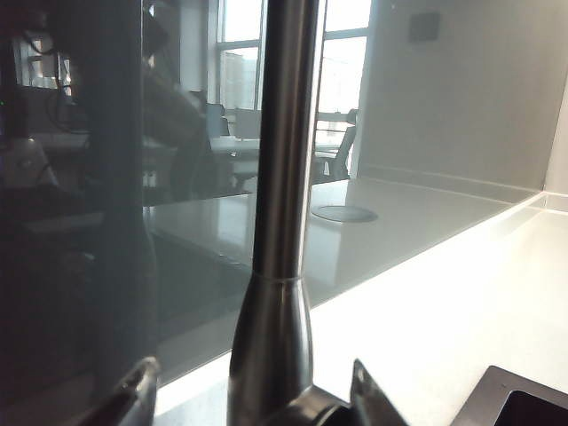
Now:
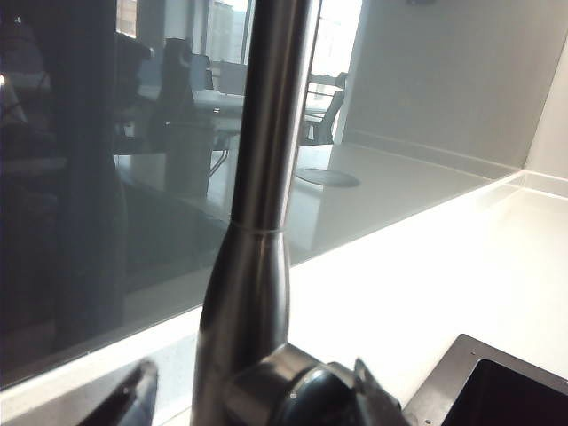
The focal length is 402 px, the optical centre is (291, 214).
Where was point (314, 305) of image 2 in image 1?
[339, 345]
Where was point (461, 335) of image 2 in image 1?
[490, 367]
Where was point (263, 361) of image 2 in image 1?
[291, 404]
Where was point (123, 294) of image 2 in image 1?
[157, 345]
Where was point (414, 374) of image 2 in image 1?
[444, 409]
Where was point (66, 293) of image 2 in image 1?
[106, 347]
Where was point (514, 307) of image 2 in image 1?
[542, 334]
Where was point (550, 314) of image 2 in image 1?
out of view
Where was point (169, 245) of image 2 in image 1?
[197, 296]
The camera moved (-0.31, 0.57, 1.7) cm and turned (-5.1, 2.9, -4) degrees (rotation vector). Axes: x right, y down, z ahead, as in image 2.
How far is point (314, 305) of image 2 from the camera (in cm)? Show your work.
Match in image 1: (339, 345)
Lens distortion: small
With the camera's turn undone = (339, 345) rotated by (5.1, -2.9, 4) degrees = (310, 308)
Disparity in x = 310 - 314 = -4 px, too small to triangulate
Depth ≈ 34.9 cm
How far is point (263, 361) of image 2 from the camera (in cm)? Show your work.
Match in image 1: (291, 404)
Lens distortion: small
With the camera's turn undone = (291, 404) rotated by (5.1, -2.9, 4) degrees = (259, 361)
Disparity in x = 259 - 263 = -4 px, too small to triangulate
Depth ≈ 10.3 cm
